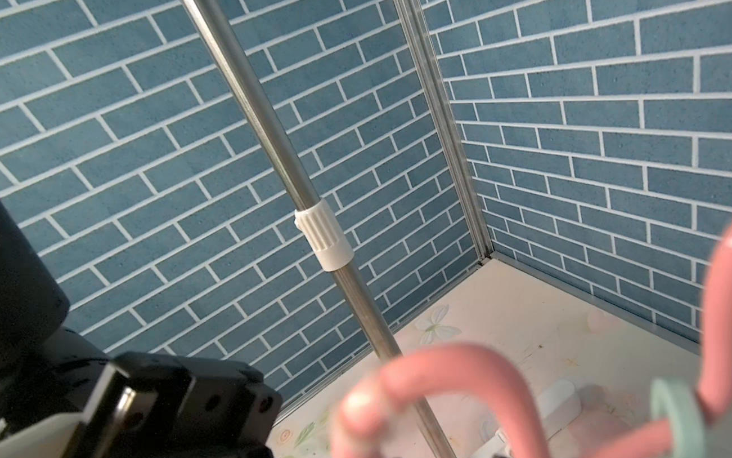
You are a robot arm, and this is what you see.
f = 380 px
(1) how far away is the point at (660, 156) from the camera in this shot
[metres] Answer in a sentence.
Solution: From the viewpoint of this photo, the point at (660, 156) is 0.408 metres away.
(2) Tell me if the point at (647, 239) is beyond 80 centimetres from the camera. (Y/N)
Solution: N
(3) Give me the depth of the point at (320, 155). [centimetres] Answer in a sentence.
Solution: The camera sees the point at (320, 155) at a depth of 74.0 centimetres.
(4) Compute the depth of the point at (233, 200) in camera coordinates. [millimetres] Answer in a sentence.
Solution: From the viewpoint of this photo, the point at (233, 200) is 705 millimetres away.
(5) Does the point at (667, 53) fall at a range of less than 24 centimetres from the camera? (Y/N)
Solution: N
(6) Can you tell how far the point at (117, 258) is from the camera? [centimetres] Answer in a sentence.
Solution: In camera coordinates, the point at (117, 258) has a depth of 66.5 centimetres.
